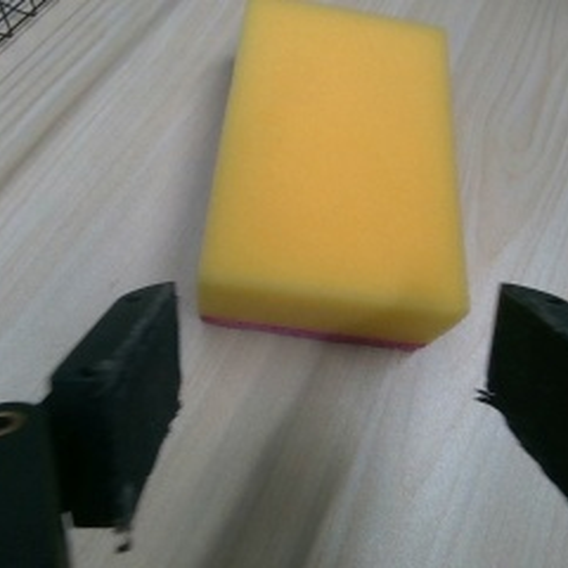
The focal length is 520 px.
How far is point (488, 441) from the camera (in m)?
0.151
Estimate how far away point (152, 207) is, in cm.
16.5
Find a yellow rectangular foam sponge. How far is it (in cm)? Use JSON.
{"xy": [334, 261], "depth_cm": 13.2}
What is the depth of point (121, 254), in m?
0.157
